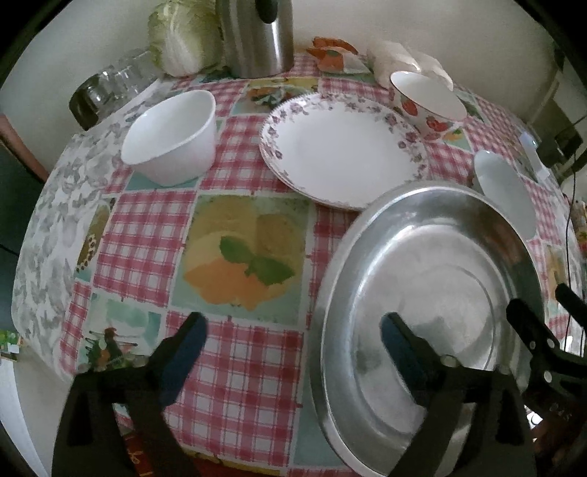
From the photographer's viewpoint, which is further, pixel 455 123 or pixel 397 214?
pixel 455 123

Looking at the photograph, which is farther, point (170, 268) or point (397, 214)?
point (170, 268)

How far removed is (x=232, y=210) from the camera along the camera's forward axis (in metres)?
0.209

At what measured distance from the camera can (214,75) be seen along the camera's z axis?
0.318 meters

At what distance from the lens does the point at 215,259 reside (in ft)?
0.631

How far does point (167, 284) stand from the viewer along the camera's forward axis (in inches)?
7.27

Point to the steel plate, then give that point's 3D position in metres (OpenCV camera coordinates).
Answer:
(433, 286), at (0.109, 0.027, 0.149)

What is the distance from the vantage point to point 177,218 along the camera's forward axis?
0.683ft

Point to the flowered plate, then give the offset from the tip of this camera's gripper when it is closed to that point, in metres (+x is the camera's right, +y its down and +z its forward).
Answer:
[341,146], offset (0.056, -0.155, 0.103)

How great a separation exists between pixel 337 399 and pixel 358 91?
38.3cm

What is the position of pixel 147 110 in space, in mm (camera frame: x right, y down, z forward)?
(-175, -170, 190)

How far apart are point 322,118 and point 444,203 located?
0.594ft

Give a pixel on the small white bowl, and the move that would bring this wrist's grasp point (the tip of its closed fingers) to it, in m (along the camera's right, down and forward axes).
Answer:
(172, 135), offset (-0.155, -0.185, 0.102)

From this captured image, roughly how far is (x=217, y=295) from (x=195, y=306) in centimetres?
2.3

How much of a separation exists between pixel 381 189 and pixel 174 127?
0.846ft

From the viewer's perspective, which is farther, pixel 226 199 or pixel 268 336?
pixel 226 199

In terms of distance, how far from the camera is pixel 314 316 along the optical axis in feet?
0.372

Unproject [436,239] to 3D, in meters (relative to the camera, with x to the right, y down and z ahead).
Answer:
(0.118, -0.010, 0.157)

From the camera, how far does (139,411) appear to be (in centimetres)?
4.3

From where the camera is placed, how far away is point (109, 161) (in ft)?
0.820
